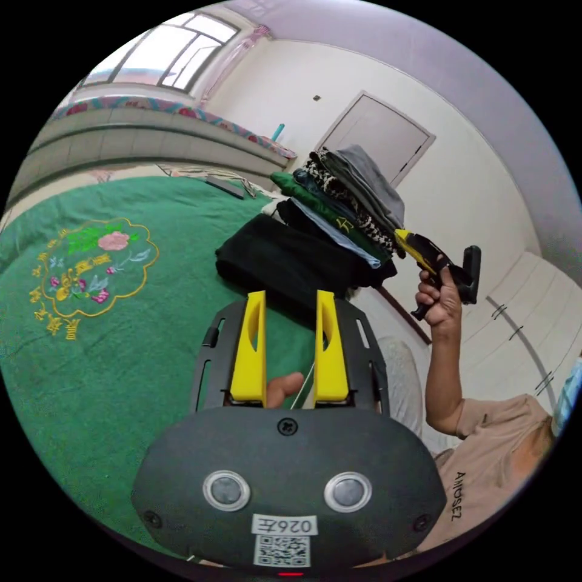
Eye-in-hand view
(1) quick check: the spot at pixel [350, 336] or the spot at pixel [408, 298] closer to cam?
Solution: the spot at pixel [350, 336]
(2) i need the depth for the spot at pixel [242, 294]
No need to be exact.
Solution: 30 centimetres
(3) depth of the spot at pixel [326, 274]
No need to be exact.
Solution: 43 centimetres
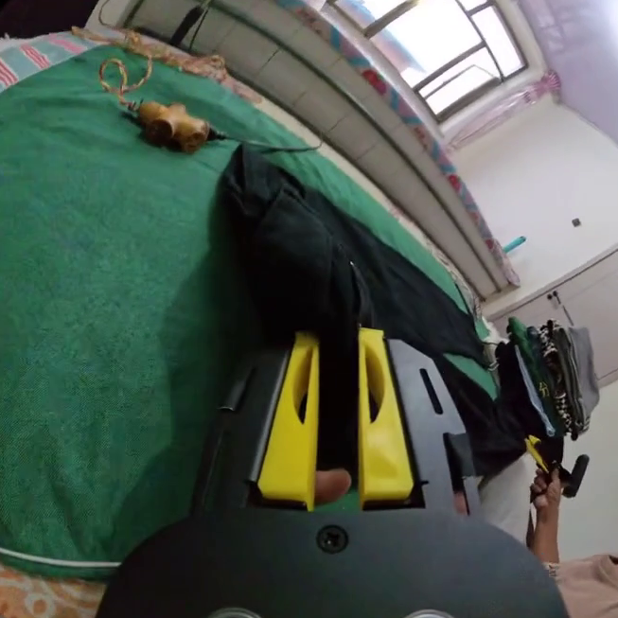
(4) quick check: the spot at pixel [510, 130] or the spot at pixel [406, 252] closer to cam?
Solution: the spot at pixel [406, 252]
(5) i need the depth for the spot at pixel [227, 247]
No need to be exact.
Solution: 28 centimetres
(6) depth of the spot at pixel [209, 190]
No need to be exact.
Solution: 31 centimetres
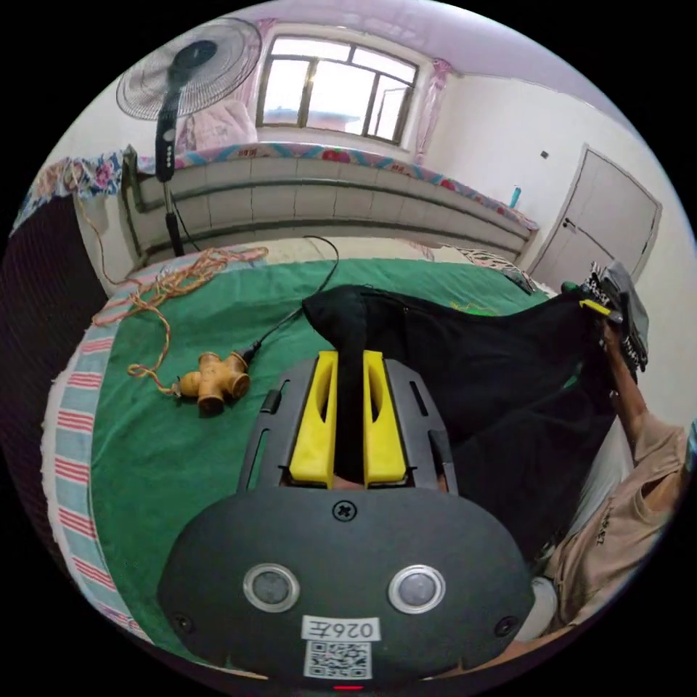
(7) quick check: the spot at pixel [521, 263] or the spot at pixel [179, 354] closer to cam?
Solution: the spot at pixel [179, 354]
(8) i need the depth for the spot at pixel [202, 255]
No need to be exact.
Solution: 43 centimetres
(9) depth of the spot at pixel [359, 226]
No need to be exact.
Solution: 112 centimetres
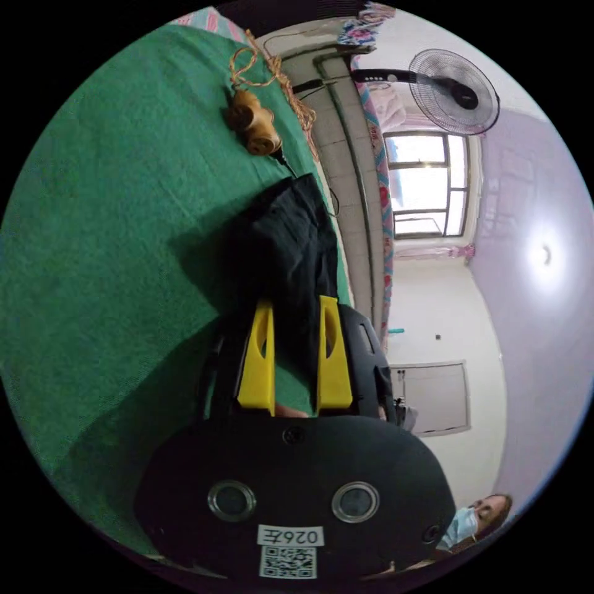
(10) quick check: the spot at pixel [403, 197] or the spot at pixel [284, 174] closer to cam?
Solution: the spot at pixel [284, 174]
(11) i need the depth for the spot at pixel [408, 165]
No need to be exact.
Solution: 212 centimetres
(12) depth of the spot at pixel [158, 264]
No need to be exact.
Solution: 9 centimetres
